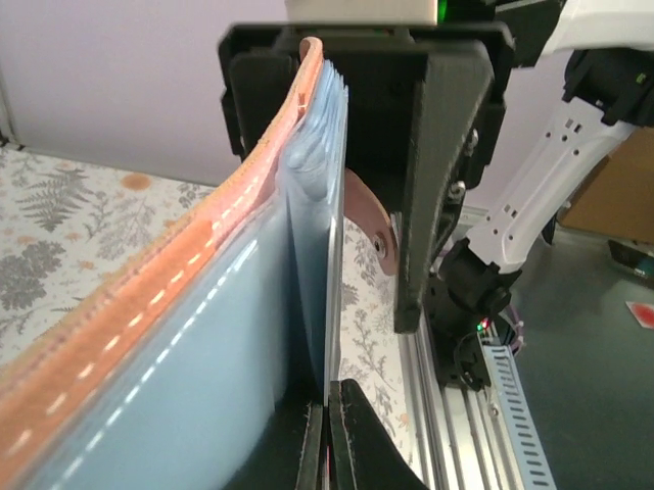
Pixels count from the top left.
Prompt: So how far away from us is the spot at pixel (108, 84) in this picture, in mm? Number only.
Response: 724

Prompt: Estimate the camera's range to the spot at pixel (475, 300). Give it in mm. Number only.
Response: 540

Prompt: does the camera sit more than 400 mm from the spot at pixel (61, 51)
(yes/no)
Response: Yes

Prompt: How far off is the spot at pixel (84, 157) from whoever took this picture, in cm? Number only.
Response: 81.1

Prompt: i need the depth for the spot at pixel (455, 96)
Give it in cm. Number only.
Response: 12.6

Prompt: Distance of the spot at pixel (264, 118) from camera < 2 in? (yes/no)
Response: No

